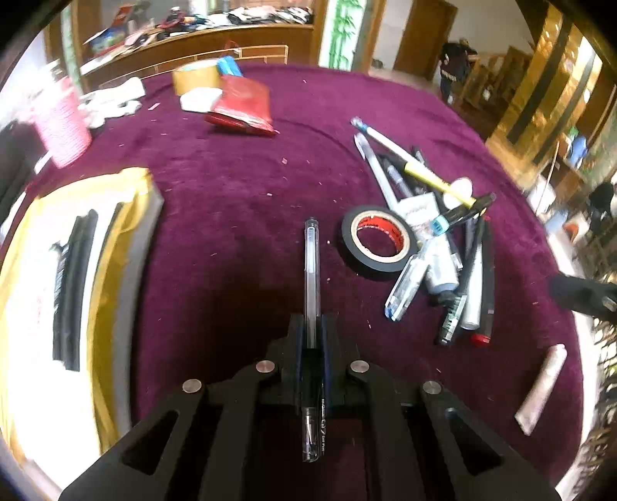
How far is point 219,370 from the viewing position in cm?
12.6

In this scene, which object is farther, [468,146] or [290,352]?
[468,146]

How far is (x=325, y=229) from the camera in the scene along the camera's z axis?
0.614 ft

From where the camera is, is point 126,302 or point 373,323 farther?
point 373,323

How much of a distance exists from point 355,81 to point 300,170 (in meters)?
0.366

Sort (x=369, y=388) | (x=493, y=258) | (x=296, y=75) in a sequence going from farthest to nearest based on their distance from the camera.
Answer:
1. (x=296, y=75)
2. (x=493, y=258)
3. (x=369, y=388)

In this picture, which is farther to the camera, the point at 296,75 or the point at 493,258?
the point at 296,75

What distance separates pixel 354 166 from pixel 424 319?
0.548 ft

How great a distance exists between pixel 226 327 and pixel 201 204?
0.108 m

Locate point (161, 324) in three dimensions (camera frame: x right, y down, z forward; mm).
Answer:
(-99, 43, 133)

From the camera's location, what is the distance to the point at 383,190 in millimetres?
215

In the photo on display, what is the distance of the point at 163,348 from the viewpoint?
0.411ft

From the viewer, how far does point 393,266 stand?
6.29 inches

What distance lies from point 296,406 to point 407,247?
14.0 cm

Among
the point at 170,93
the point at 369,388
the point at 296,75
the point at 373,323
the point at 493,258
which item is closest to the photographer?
the point at 369,388

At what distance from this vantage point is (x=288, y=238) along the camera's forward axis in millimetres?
178

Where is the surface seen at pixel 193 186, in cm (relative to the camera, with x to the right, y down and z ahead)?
(-10.7, -6.9, 19.4)

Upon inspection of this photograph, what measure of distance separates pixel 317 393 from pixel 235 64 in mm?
464

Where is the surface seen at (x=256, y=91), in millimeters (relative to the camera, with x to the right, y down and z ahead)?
(-73, -232, 259)

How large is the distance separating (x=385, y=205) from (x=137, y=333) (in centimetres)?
23.1

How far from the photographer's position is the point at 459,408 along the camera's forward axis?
1.98 inches

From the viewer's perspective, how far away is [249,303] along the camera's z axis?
0.150 m

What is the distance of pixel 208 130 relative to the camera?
243mm
